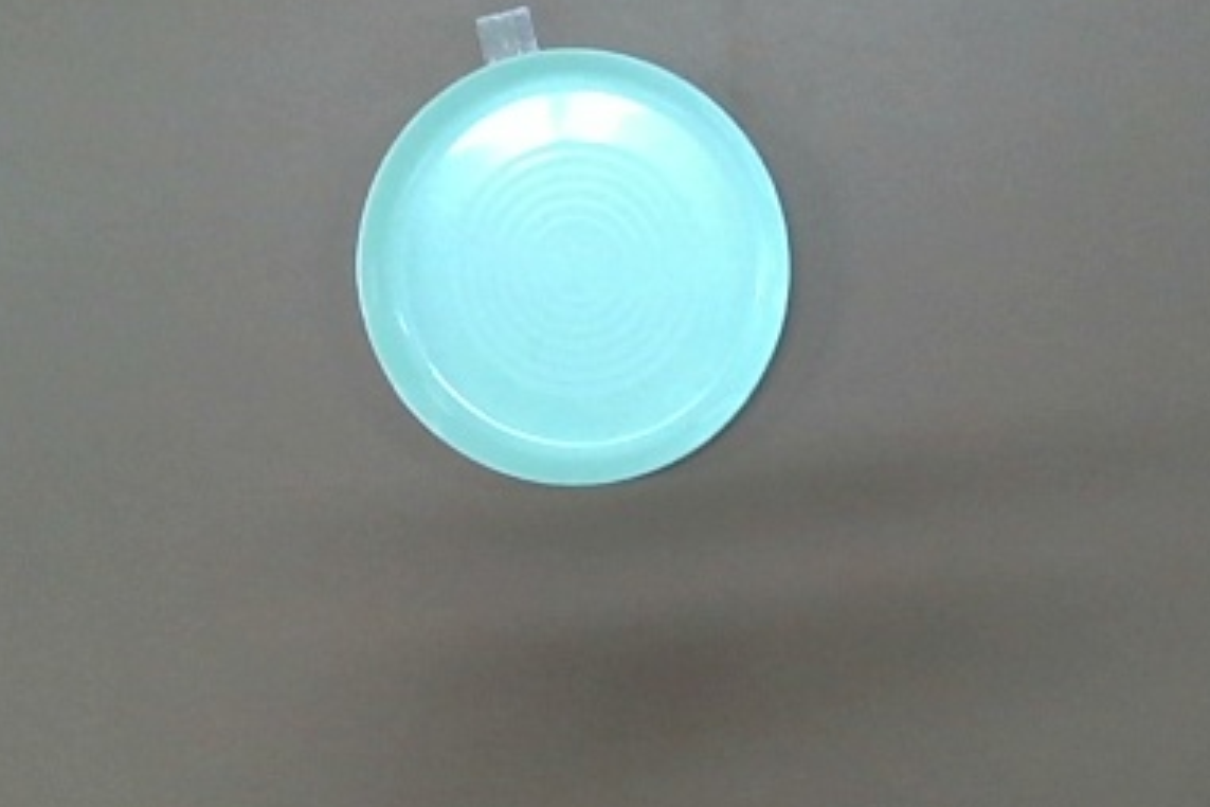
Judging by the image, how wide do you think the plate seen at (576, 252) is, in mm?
184

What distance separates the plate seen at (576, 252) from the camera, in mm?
532

